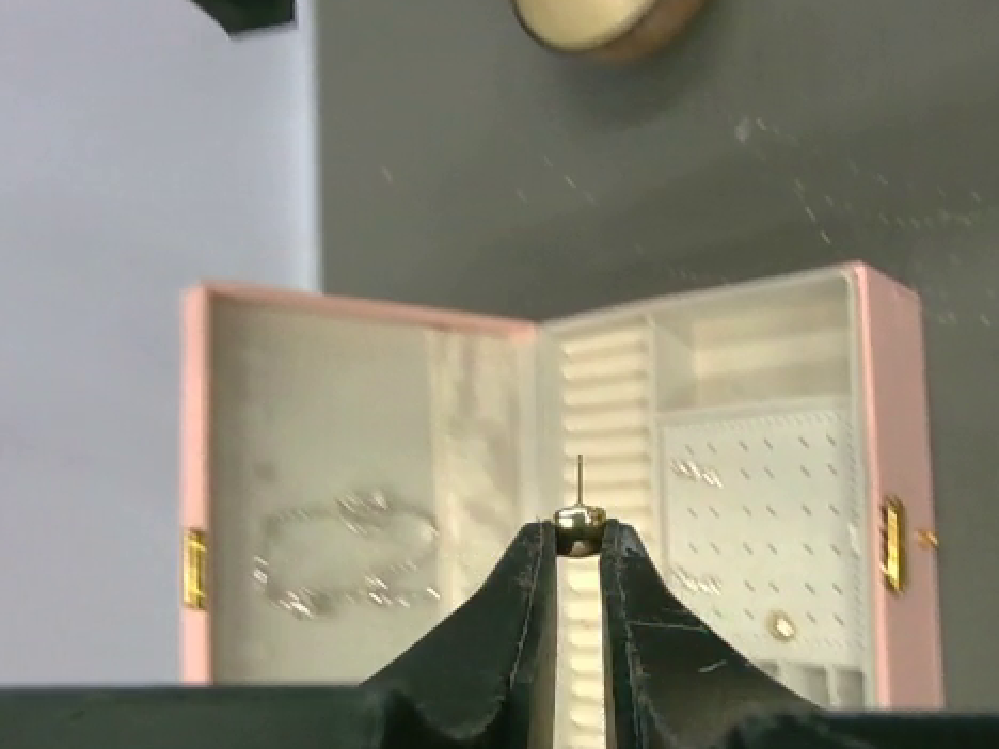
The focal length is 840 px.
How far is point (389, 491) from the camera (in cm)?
39.8
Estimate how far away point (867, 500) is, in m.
0.328
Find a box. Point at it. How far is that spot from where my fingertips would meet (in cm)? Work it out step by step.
Where the fingertips would meet: pixel (579, 546), depth ≈ 14.9 cm
Box: pixel (376, 442), depth ≈ 39.6 cm
Ahead = object depth - fingertip depth = 39.6 - 14.9 = 24.7 cm
Right of the fingertips ≈ -9.5 cm
Down from the fingertips ≈ -1.7 cm
Distance = √(ahead² + right² + down²) = √(24.7² + (-9.5)² + (-1.7)²) = 26.5 cm
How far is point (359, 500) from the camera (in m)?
0.388
